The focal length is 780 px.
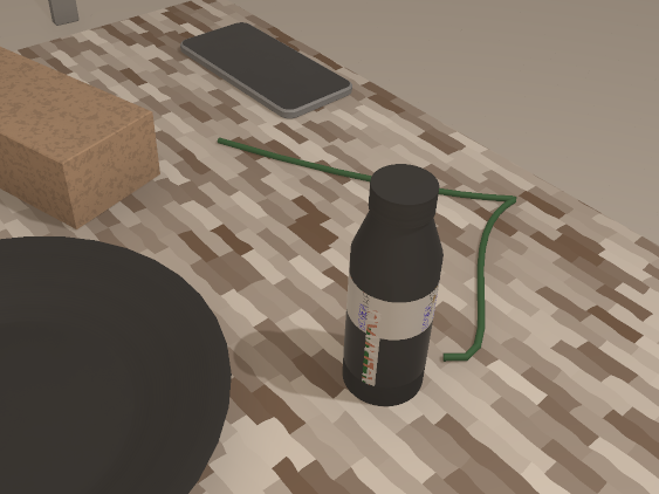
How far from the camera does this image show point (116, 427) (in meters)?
0.384

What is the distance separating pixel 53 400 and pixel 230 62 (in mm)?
357

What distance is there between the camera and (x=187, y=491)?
0.337 m

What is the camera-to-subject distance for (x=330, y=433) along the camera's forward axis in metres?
0.390

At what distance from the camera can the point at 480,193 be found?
538 mm

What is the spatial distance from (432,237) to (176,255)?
0.648 feet

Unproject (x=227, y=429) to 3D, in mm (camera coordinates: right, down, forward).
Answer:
(-50, 90, 391)

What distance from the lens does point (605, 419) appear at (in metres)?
0.402

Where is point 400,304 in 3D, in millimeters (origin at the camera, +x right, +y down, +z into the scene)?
(32, 26, 356)

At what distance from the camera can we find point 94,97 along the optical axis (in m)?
0.525

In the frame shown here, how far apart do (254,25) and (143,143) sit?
0.861 ft

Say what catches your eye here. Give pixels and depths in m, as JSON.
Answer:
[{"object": "phone", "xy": [267, 69], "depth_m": 0.654}, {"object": "box", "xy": [36, 134], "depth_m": 0.490}, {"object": "bottle", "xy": [392, 287], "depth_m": 0.349}]

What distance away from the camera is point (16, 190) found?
1.698ft

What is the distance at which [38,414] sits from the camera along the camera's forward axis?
1.276 ft
